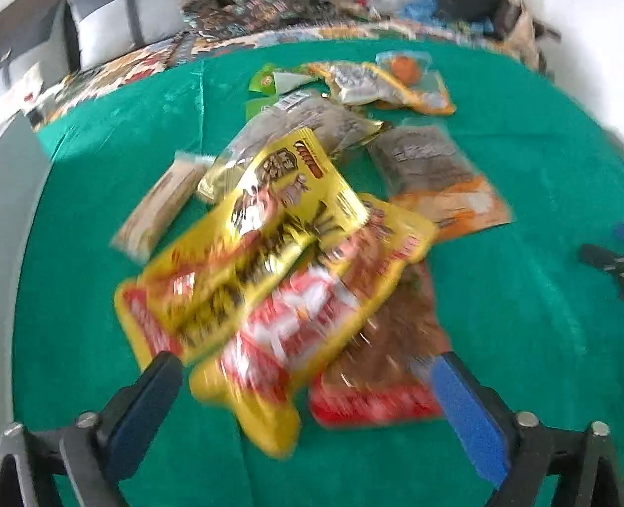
**How much further from the lens than pixel x=210, y=404 is pixel x=503, y=189? No need to be exact. Tell me briefly.**
0.09 m, approximately.

**Say the depth of pixel x=257, y=124. No need to be exact. Answer in a sentence.**
I'd say 0.20 m.

**the depth at pixel x=431, y=405? No need to be exact. Answer in a sentence.**
It's about 0.12 m away.

